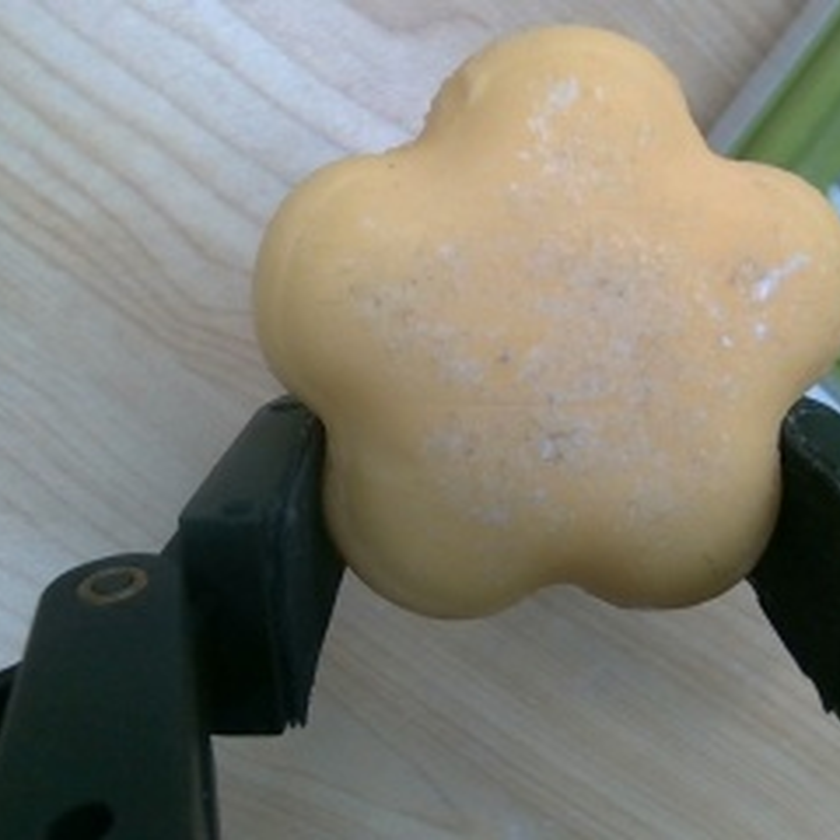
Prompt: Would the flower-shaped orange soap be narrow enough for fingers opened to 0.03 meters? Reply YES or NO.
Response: NO.

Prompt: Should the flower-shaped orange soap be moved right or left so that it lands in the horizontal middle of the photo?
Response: Left.

